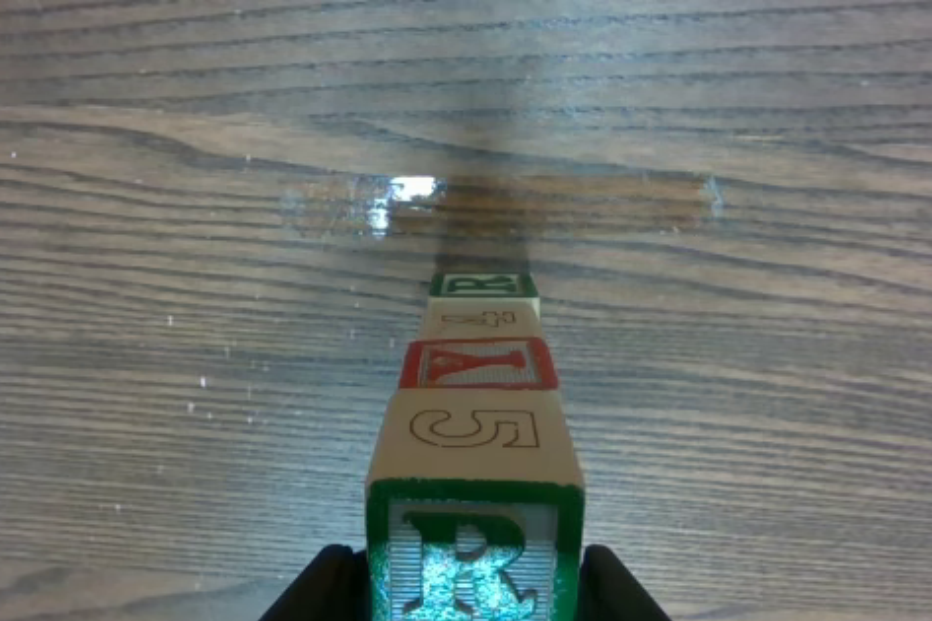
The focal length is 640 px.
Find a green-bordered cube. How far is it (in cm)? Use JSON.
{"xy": [475, 476], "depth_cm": 8.9}
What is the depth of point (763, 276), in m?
0.196
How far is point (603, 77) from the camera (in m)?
0.179
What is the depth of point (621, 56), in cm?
17.7
